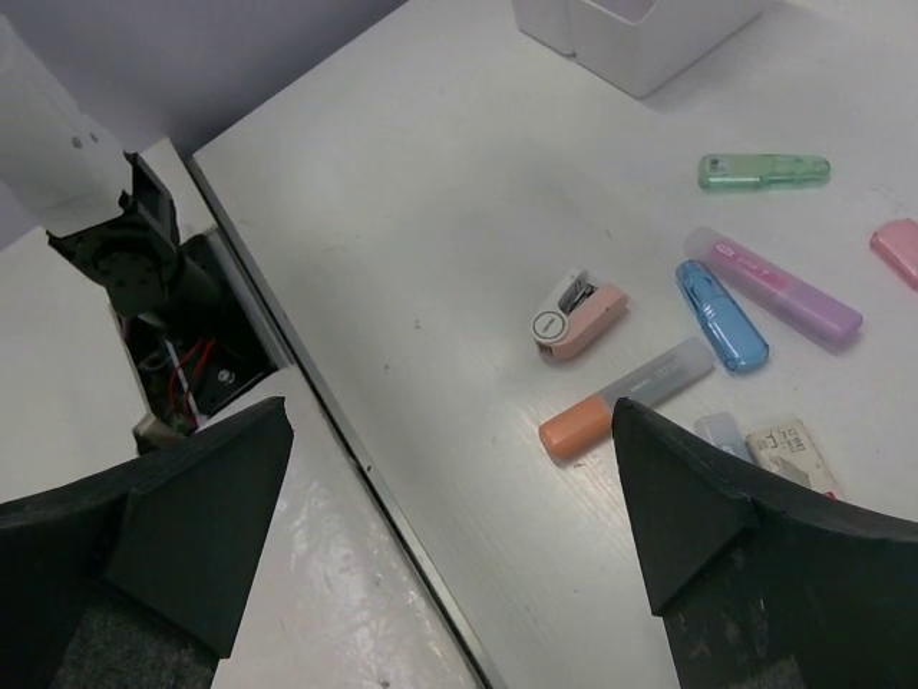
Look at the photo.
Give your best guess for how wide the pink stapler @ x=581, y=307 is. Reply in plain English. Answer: Around 1.6 in across.
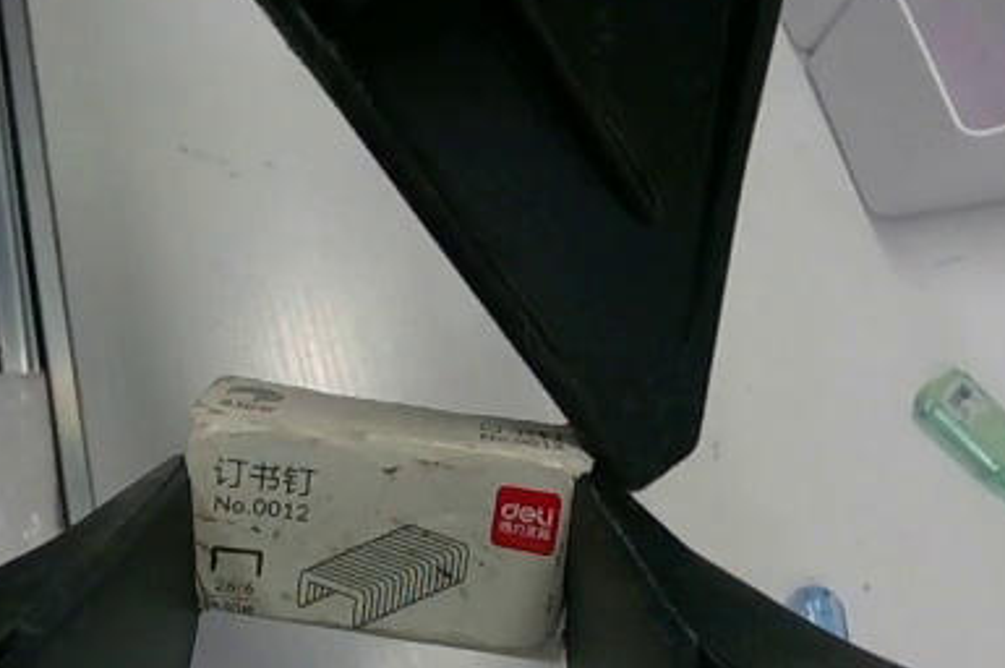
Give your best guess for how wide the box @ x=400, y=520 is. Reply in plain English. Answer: Around 1.2 in across.
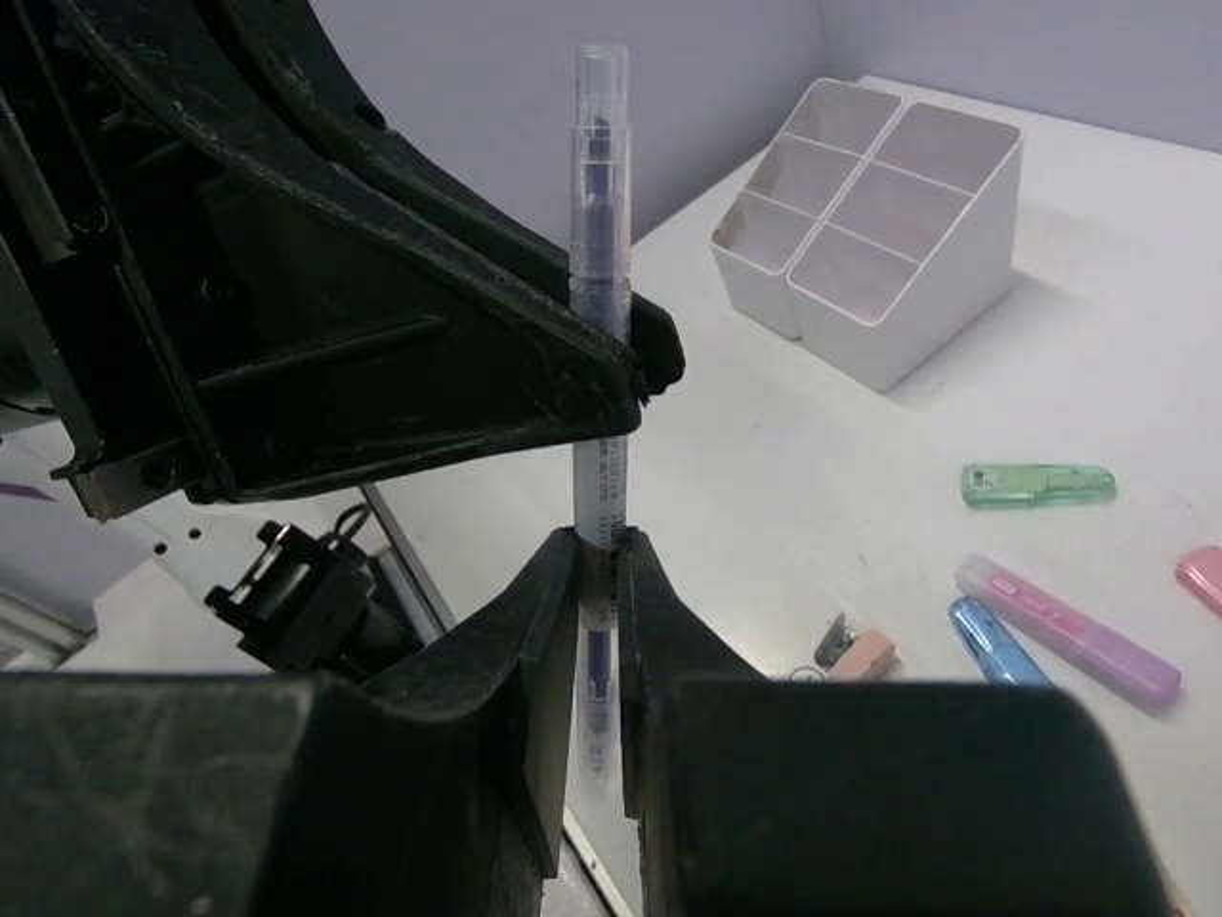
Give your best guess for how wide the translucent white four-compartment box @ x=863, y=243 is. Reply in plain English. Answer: Around 8.6 in across.
